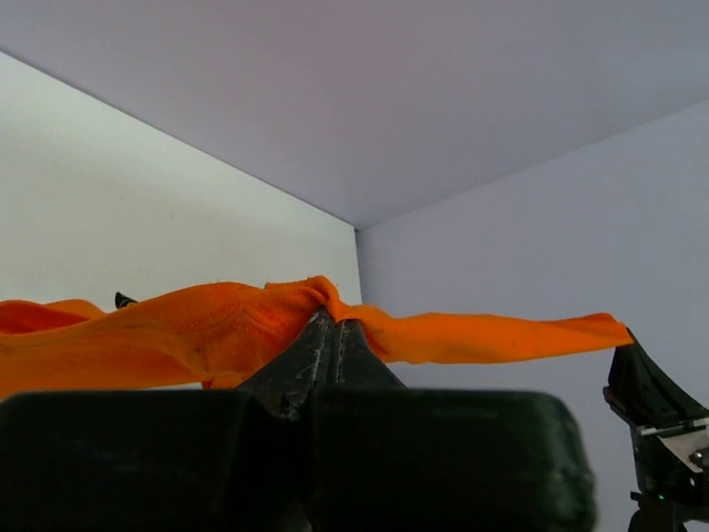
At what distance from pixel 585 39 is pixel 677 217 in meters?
0.38

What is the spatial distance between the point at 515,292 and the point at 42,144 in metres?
0.85

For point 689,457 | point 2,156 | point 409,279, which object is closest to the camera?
point 689,457

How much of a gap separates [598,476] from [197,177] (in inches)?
34.52

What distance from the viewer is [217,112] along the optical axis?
0.69m

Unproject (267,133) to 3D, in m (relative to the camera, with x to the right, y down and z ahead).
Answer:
(-0.152, -0.238, 0.756)

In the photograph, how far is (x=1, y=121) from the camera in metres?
0.53

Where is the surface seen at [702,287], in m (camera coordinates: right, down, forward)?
(0.598, 0.030, 0.738)

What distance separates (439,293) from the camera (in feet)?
3.34

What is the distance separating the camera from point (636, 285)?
794 millimetres

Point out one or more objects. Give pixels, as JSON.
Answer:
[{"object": "cloth", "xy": [222, 326]}]

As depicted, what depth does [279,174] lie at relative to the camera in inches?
34.80

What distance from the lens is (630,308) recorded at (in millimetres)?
792

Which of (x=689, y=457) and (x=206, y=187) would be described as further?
(x=206, y=187)

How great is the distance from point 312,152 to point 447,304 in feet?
1.50

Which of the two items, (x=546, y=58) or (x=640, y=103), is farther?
(x=640, y=103)

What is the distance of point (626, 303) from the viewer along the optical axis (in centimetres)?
79.8

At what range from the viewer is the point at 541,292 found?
890 mm
